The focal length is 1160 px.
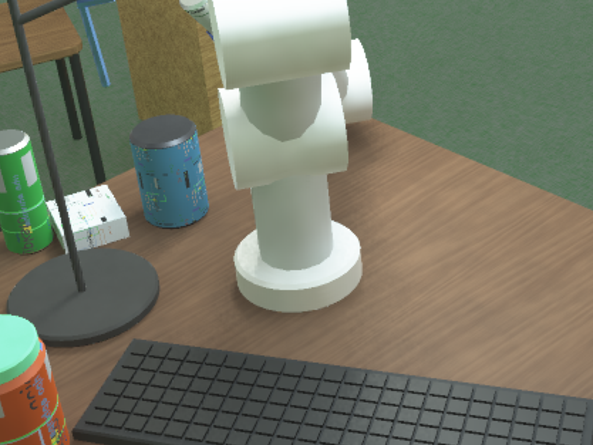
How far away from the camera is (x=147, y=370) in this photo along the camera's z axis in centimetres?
106.3

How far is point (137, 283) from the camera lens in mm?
1184

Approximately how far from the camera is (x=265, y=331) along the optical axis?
1119 millimetres

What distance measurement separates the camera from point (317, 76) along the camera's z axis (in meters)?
1.009

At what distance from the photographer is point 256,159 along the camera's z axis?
1.052 meters

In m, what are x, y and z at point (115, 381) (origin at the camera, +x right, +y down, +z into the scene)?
(-0.164, 0.145, 1.051)

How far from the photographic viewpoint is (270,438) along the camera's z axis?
38.20 inches

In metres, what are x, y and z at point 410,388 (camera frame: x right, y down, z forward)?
(0.098, 0.144, 1.005)

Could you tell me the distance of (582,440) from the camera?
3.078ft

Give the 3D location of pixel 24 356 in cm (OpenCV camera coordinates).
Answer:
(-21.7, 10.7, 92.2)

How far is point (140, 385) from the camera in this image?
1.043m

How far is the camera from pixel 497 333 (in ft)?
3.553
